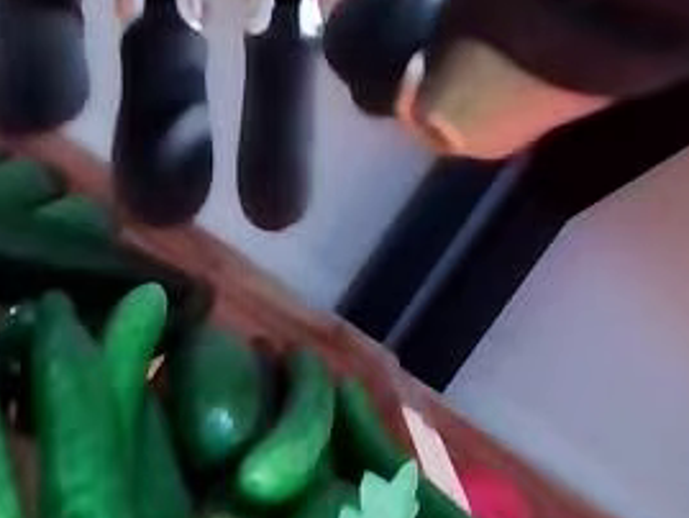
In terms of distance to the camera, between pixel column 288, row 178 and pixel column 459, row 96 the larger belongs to pixel column 288, row 178.
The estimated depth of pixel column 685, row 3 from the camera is 73 mm.
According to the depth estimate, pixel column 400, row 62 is 127 mm from the camera.
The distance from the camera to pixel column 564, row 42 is 84 mm.
